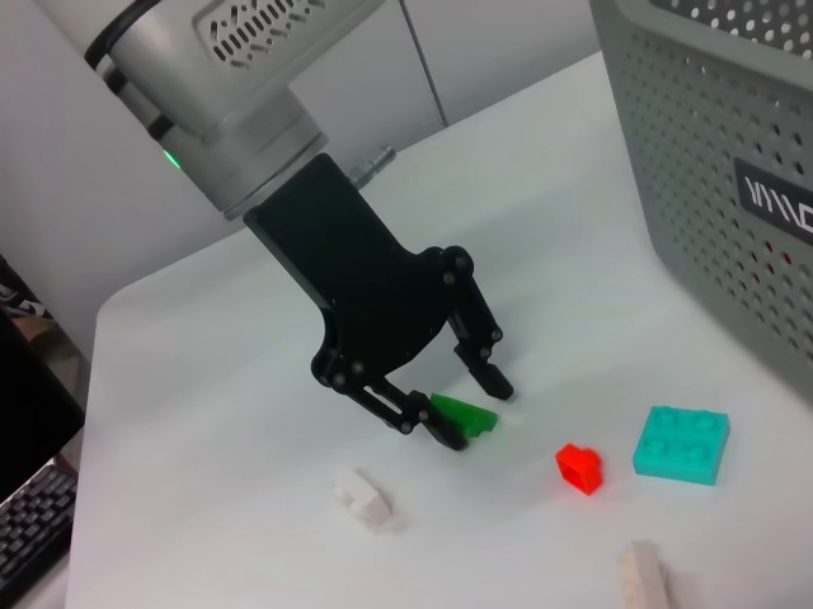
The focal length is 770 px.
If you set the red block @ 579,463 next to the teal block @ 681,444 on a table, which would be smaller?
The red block
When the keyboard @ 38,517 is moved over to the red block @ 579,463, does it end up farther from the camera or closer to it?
Closer
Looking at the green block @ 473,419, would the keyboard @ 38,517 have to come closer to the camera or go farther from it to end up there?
Closer
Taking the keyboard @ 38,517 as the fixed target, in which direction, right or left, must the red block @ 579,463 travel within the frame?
Left
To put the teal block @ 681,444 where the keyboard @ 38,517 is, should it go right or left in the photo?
Left
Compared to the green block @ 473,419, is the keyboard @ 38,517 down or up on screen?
Down
